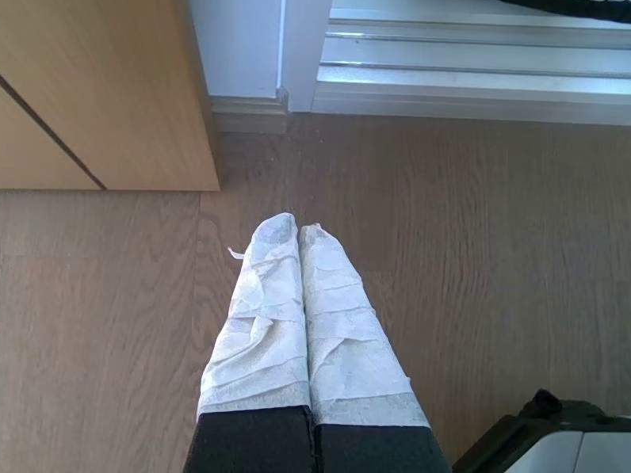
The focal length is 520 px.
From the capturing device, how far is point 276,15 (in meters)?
0.55

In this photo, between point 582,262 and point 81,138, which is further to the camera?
point 582,262

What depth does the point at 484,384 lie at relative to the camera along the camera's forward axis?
733 millimetres

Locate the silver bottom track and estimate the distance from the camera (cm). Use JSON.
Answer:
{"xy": [528, 60], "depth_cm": 75.9}

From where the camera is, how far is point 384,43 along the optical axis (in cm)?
74.3

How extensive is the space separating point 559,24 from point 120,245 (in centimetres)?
67.5

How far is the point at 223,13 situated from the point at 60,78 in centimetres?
19.3

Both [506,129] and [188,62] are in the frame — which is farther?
[506,129]

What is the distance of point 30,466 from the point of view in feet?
2.04

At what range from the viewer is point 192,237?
725 mm

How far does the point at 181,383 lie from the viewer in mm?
675

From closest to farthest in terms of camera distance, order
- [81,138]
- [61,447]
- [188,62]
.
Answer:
[188,62] → [81,138] → [61,447]

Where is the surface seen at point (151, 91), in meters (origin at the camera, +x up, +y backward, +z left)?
(0.128, -0.443, 0.145)

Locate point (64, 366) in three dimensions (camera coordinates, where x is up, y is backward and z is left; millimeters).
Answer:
(-176, -657, 341)

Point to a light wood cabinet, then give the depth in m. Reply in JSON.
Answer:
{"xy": [13, 76], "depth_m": 0.405}

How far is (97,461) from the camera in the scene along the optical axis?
0.64 metres

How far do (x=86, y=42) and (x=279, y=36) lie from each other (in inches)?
10.22

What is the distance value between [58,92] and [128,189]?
27.5 cm

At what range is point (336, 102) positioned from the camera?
77.0 centimetres
